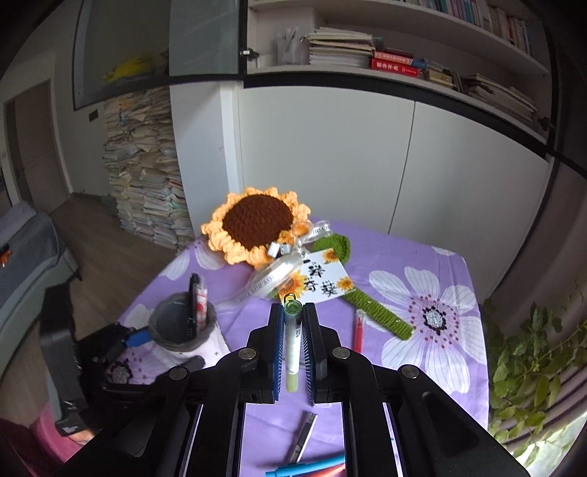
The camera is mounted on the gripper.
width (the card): 0.097 m
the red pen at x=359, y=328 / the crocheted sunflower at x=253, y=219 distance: 0.243 m
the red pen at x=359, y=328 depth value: 0.289 m
